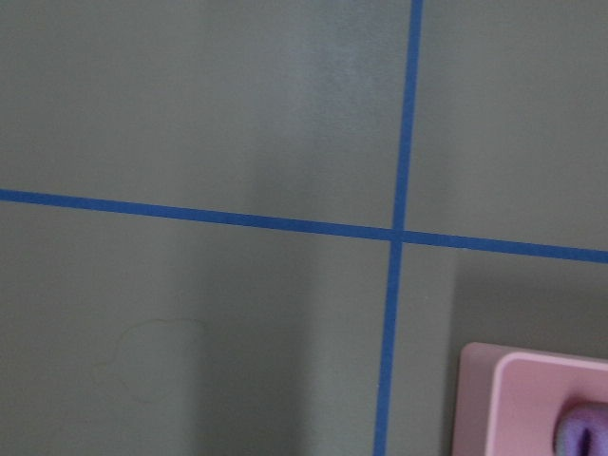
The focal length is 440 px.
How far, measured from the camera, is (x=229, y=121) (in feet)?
1.287

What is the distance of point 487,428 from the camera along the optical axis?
10.27 inches

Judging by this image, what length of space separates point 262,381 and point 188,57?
29.4cm

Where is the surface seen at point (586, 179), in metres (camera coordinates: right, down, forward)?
(0.237, -0.040, 0.369)

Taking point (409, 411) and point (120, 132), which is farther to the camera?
point (120, 132)

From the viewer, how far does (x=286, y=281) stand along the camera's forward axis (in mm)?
374

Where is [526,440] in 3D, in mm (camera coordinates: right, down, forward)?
(176, 170, 348)

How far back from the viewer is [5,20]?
1.363 feet

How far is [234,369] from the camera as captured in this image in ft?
1.211

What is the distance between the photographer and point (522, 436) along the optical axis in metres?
0.349

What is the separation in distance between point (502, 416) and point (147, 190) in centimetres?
35.2

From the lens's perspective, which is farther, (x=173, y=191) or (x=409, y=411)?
(x=173, y=191)

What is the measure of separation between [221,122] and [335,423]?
0.275 metres

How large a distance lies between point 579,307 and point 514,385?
0.276 feet

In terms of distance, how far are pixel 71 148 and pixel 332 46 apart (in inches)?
9.99

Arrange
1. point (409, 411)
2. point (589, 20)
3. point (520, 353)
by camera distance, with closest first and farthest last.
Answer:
point (520, 353) → point (409, 411) → point (589, 20)

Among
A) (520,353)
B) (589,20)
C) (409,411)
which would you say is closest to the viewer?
(520,353)

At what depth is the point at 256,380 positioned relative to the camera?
1.204 ft

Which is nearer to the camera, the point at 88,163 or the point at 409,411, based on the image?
the point at 409,411

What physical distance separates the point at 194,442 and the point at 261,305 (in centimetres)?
12.5

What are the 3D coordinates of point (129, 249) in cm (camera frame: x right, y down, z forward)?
(-15.4, 2.0, 38.5)

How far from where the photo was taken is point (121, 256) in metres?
0.385

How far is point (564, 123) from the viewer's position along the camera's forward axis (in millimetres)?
375
